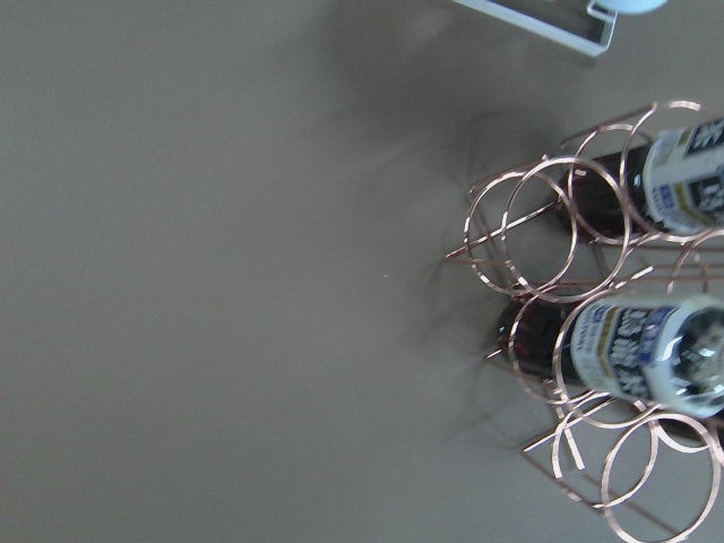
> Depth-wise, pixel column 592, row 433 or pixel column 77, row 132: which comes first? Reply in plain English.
Should be pixel column 77, row 132.
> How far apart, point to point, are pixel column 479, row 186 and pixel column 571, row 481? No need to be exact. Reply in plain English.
Around 313 mm.
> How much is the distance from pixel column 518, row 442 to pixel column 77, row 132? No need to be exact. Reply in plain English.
Somewhere around 472 mm.
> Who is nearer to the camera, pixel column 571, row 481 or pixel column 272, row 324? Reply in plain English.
It looks like pixel column 272, row 324 is nearer.
